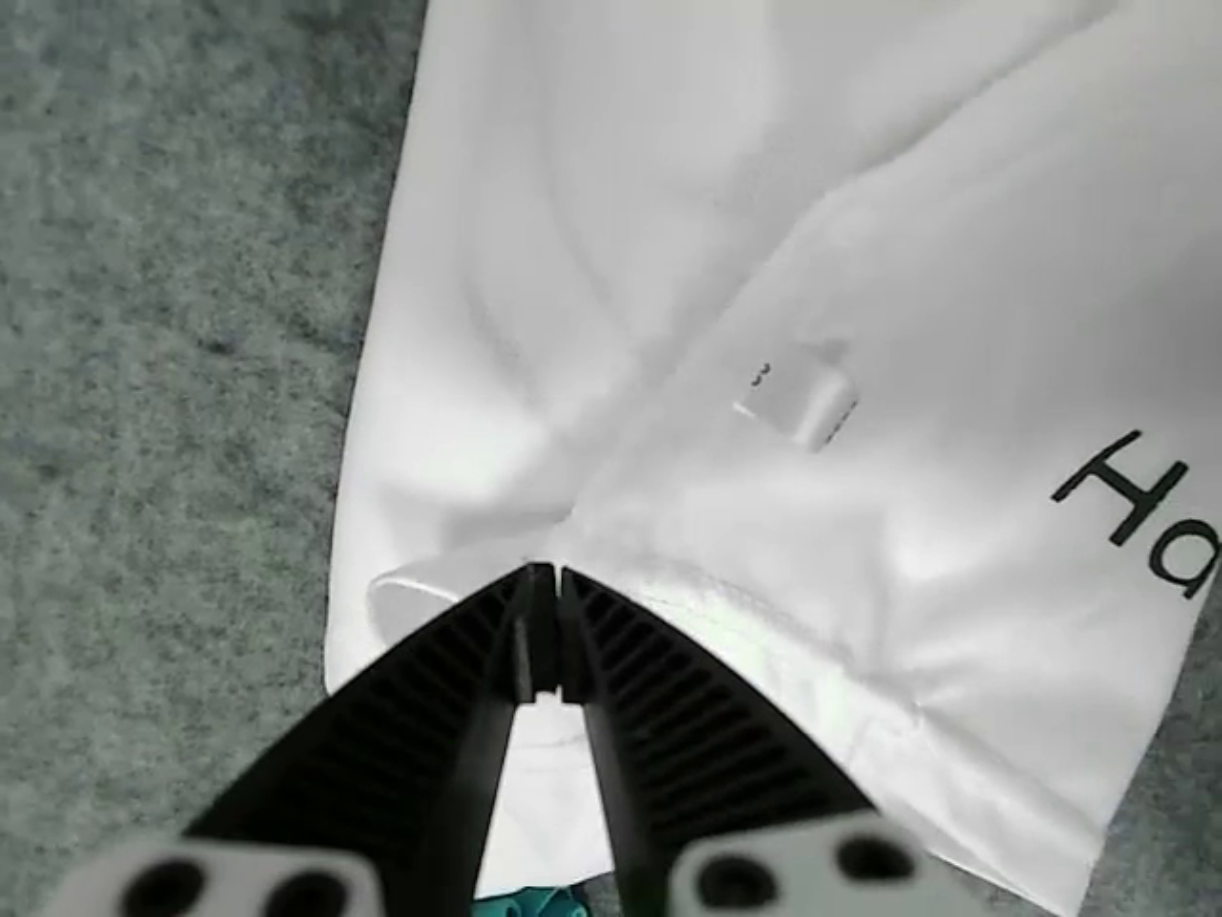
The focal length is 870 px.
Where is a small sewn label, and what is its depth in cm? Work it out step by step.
Pixel: (799, 392)
Edges: (761, 368), (842, 421)
Span in pixels = √((842 − 761)² + (421 − 368)²) = 97 px
True span ≈ 1.8 cm
Depth = focal length × true span ÷ span in pixels = 870 × 1.8 ÷ 97 = 16.1 cm
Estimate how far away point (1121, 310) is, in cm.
15.2
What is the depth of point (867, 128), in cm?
15.0
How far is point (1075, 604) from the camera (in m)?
0.162
